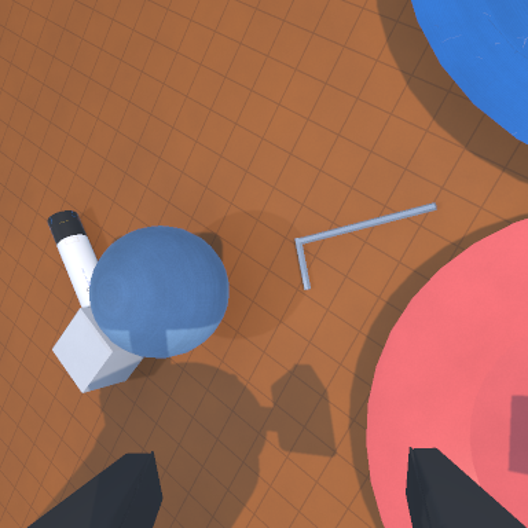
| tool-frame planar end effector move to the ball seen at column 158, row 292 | Left 6.1 cm / up 0.2 cm. |
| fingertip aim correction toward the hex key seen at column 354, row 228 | Right 2.7 cm / up 2.0 cm. |
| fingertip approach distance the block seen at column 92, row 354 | 13.1 cm. |
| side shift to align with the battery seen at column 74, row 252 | Left 14.0 cm. |
